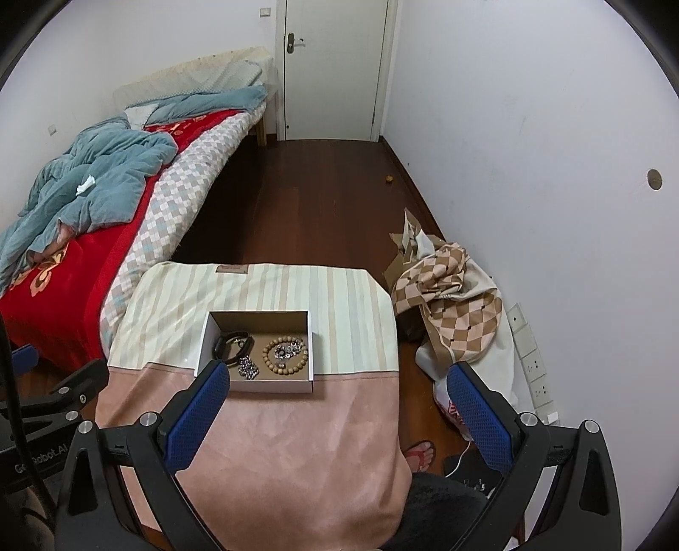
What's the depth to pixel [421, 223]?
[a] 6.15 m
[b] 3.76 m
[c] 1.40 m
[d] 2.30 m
c
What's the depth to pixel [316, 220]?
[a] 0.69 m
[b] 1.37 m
b
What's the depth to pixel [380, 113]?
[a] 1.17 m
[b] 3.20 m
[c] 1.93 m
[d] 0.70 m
c
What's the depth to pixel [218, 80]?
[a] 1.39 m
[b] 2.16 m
a
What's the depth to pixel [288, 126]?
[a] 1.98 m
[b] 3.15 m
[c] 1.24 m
a
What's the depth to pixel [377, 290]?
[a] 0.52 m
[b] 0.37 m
a
